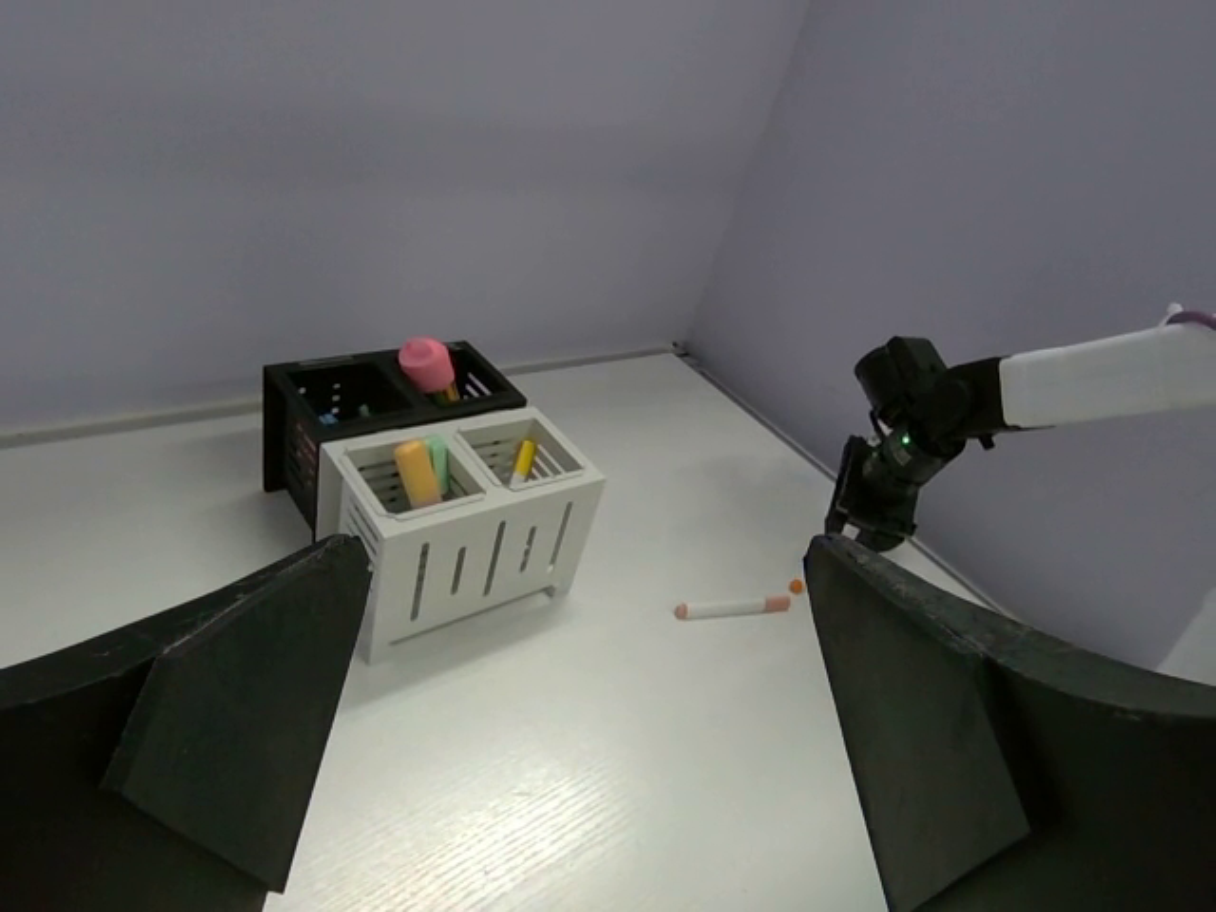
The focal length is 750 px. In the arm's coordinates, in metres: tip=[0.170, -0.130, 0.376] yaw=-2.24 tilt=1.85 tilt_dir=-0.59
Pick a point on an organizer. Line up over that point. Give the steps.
Organizer: pixel (500, 542)
Spot straight below the gripper: below the picture
Gap right in the picture ≈ -0.006 m
Gap up in the picture ≈ 0.312 m
Picture right, in the arm's axes = (cos(yaw), sin(yaw)) = (cos(-2.24), sin(-2.24)) = (-0.620, -0.784)
Picture up, in the arm's axes = (-sin(yaw), cos(yaw)) = (0.784, -0.620)
Move = gap right × picture right + gap up × picture up = -0.006 × (-0.620, -0.784) + 0.312 × (0.784, -0.620) = (0.248, -0.189) m
Goal = tip + move = (0.170, -0.130) + (0.248, -0.189) = (0.418, -0.319) m
Distance to move = √(0.248² + (-0.189)²) = 0.312 m
Lined up before the move (within 0.02 m)? 0.312 ≥ 0.02, so no
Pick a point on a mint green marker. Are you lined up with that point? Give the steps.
Mint green marker: pixel (437, 445)
Spot straight below the gripper: below the picture
Gap right in the picture ≈ -0.066 m
Gap up in the picture ≈ 0.359 m
Picture right, in the arm's axes = (cos(yaw), sin(yaw)) = (cos(-2.24), sin(-2.24)) = (-0.620, -0.784)
Picture up, in the arm's axes = (-sin(yaw), cos(yaw)) = (0.784, -0.620)
Move = gap right × picture right + gap up × picture up = -0.066 × (-0.620, -0.784) + 0.359 × (0.784, -0.620) = (0.322, -0.171) m
Goal = tip + move = (0.170, -0.130) + (0.322, -0.171) = (0.492, -0.301) m
Distance to move = √(0.322² + (-0.171)²) = 0.365 m
Lined up (within 0.02 m)? 0.365 ≥ 0.02, so no
